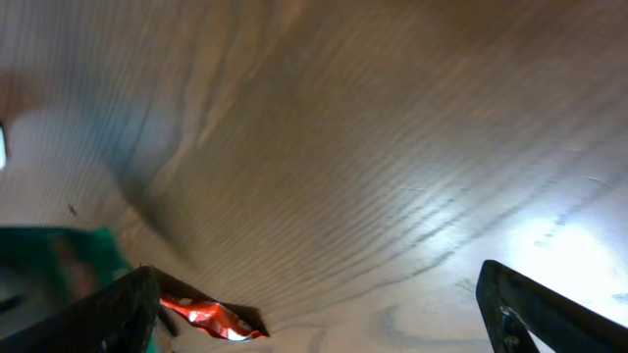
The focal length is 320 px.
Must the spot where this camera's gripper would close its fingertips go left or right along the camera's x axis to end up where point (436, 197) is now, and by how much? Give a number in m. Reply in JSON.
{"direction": "right", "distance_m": 0.070}

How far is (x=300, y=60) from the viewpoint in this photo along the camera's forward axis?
0.593 ft

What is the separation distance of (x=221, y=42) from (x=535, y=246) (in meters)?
0.214

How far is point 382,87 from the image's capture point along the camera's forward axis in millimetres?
167

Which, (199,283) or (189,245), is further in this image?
(199,283)

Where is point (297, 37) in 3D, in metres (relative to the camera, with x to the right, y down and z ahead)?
(-0.007, -0.076, 0.176)

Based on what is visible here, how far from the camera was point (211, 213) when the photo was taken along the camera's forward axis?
272mm

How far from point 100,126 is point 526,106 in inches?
12.99

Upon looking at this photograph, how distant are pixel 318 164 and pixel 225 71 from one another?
0.282ft

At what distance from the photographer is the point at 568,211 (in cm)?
15.0

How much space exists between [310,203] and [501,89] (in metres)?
0.129

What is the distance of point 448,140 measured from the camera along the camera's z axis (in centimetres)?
16.2

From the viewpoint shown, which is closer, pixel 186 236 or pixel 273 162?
pixel 273 162

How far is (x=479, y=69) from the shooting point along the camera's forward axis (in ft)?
0.473

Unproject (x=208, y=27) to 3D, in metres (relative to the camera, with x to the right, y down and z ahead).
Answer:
(-0.064, -0.093, 0.199)

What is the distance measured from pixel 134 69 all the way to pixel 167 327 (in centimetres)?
32.0

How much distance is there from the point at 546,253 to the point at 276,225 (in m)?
0.168

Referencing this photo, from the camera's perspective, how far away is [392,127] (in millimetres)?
173

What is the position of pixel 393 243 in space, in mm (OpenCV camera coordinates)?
(53, 44, 202)

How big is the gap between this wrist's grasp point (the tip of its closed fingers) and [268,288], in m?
0.199

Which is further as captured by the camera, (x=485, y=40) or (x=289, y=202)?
(x=289, y=202)

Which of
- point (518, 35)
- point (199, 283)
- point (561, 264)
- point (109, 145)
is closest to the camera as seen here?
point (518, 35)

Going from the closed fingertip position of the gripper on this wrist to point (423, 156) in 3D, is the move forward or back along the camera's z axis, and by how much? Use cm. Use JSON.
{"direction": "forward", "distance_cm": 7.7}

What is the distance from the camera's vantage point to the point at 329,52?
17.2 centimetres

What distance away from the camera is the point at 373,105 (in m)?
0.173

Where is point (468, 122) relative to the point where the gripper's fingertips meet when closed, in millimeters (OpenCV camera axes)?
(77, -61, 60)

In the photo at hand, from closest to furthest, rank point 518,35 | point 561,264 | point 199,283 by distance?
point 518,35, point 561,264, point 199,283
